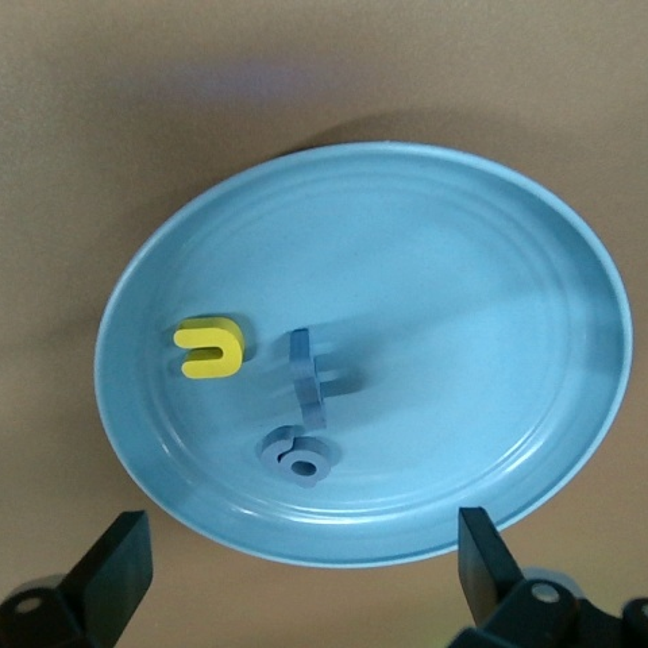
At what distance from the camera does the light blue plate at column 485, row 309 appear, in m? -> 0.200 m
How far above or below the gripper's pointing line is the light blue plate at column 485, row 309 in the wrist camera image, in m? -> up: 0.061 m
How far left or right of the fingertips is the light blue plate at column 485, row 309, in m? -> right: 0.067 m
